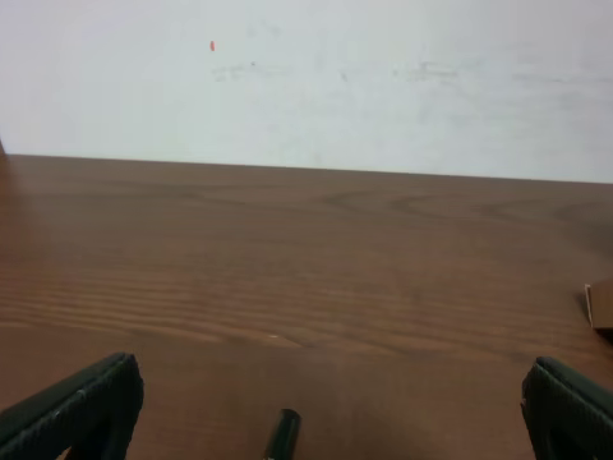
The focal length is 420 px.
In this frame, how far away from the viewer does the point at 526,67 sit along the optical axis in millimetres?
492

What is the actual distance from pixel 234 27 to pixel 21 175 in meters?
0.364

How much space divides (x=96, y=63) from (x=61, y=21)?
59 millimetres

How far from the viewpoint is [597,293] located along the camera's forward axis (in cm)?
32.4

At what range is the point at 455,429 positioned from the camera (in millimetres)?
261

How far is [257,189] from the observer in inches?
21.98

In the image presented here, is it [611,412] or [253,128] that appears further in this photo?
[253,128]

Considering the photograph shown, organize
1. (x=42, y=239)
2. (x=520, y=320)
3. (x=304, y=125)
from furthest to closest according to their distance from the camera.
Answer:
(x=304, y=125)
(x=42, y=239)
(x=520, y=320)

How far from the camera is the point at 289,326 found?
0.343 m

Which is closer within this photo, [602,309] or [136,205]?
[602,309]

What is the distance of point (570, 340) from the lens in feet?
1.061

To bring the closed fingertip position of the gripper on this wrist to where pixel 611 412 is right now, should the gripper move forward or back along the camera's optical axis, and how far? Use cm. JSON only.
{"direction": "back", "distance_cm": 2.9}

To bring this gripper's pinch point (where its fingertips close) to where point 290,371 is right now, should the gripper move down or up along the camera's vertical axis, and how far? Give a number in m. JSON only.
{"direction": "down", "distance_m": 0.069}

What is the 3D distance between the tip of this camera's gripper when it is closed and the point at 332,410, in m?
0.201

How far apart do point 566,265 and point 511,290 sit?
8.4cm

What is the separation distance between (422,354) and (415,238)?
0.555 feet

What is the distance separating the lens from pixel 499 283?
38.7cm

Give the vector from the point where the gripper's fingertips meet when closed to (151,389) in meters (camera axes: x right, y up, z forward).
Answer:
(-0.112, -0.077, 0.198)

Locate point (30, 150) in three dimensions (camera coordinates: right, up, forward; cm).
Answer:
(-42.1, 12.2, 65.4)

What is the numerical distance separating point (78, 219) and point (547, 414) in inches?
20.60

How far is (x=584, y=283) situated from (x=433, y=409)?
0.741 ft

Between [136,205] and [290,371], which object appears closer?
[290,371]

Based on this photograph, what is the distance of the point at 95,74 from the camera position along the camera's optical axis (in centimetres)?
57.5

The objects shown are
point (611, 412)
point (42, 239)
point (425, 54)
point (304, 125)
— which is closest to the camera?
point (611, 412)

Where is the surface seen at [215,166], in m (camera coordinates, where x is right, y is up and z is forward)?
(-0.134, 0.094, 0.625)

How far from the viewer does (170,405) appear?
0.282m

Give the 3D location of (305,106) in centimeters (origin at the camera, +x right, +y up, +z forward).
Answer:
(0.0, 16.5, 55.7)
